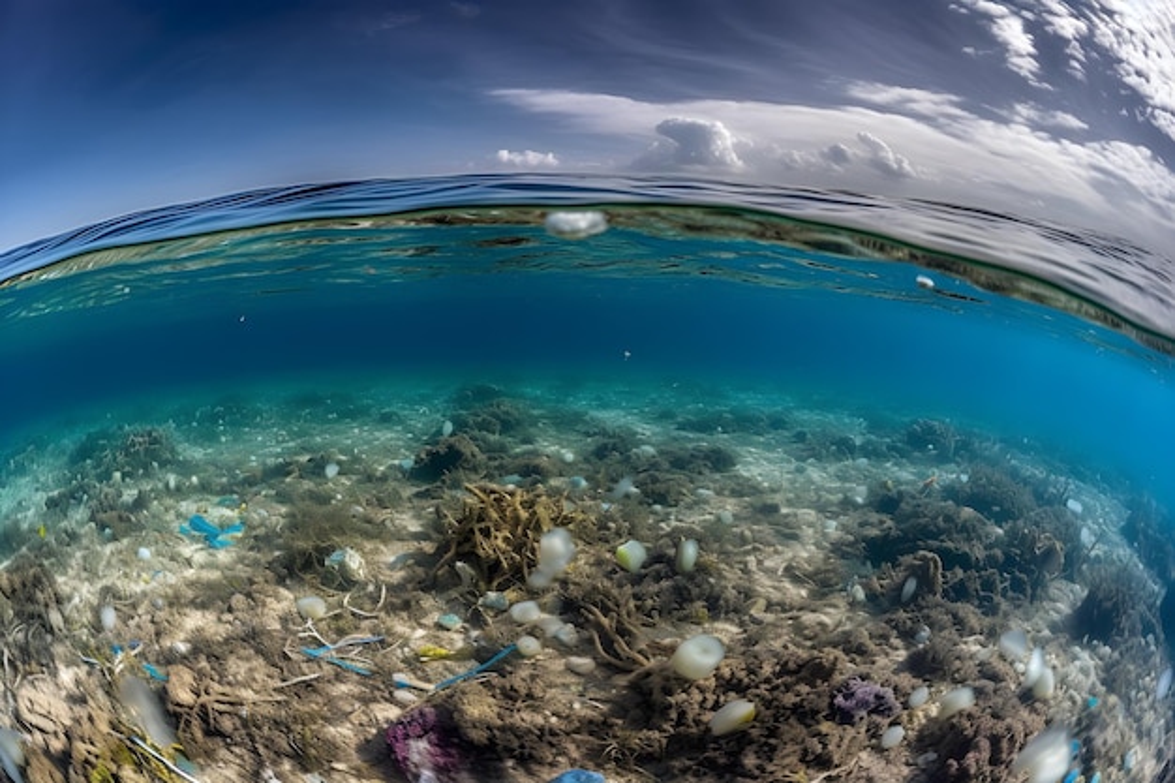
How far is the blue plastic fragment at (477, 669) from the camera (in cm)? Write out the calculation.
Edges: (435, 690), (516, 646)
Real size ≈ 38.7 cm
Size in pixels = √((516 - 435)² + (690 - 646)²) = 92 px
Focal length ≈ 620 px
Depth = focal length × real size / size in pixels = 620 × 38.7 / 92 = 260.8 cm
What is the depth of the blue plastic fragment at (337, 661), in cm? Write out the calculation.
Edges: (302, 649), (372, 673)
Real size ≈ 32.5 cm
Size in pixels = √((372 - 302)² + (673 - 649)²) = 74 px
Depth = focal length × real size / size in pixels = 620 × 32.5 / 74 = 272.3 cm
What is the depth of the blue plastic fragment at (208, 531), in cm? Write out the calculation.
Edges: (183, 522), (239, 534)
Real size ≈ 32.3 cm
Size in pixels = √((239 - 183)² + (534 - 522)²) = 57 px
Depth = focal length × real size / size in pixels = 620 × 32.3 / 57 = 351.3 cm
